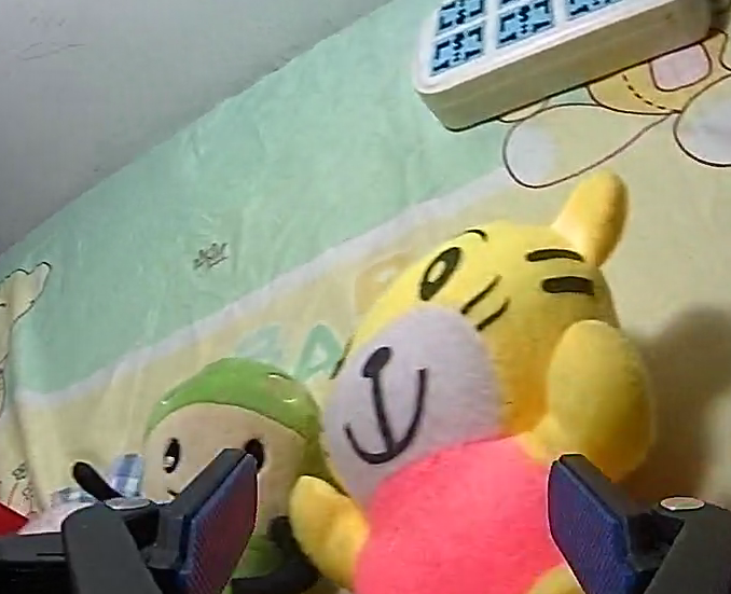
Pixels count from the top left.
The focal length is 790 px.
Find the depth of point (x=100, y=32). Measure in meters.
0.599 m
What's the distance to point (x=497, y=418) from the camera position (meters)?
0.199 m
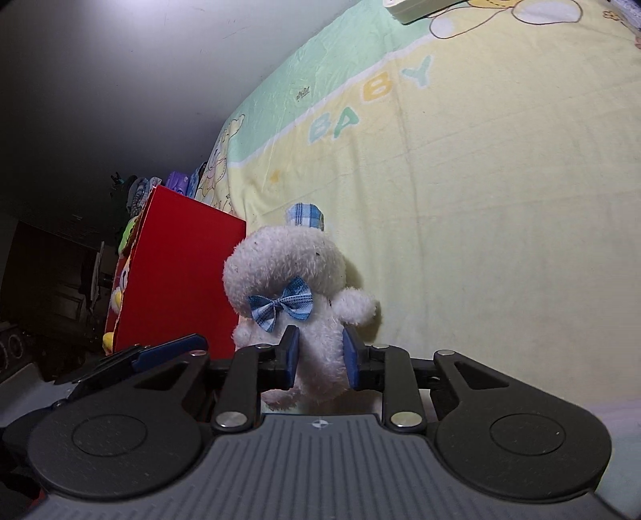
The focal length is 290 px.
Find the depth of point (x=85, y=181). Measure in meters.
1.005 m
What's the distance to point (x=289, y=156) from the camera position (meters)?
0.333 m
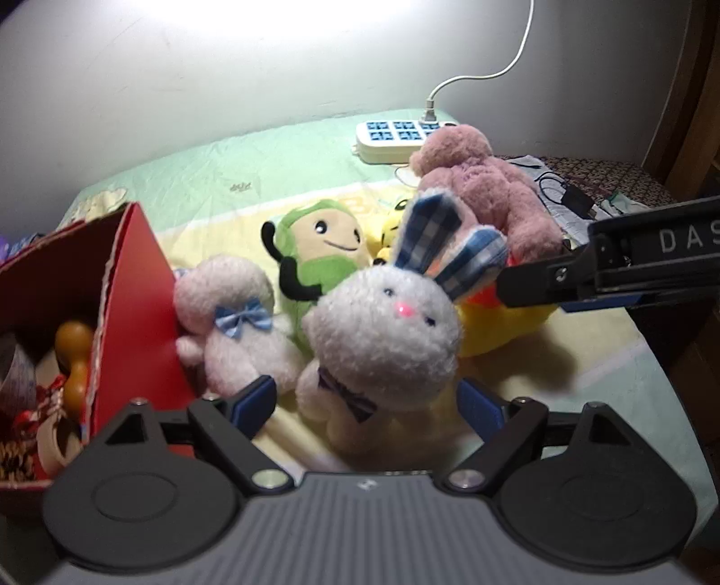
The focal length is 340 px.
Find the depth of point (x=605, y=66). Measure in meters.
0.654 m
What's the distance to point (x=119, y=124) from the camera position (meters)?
0.400 m
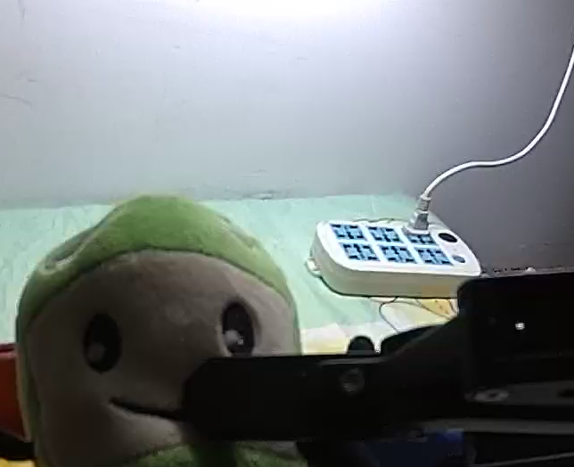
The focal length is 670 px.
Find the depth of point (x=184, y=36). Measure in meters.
0.648 m
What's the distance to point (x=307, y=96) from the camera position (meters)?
0.735 m
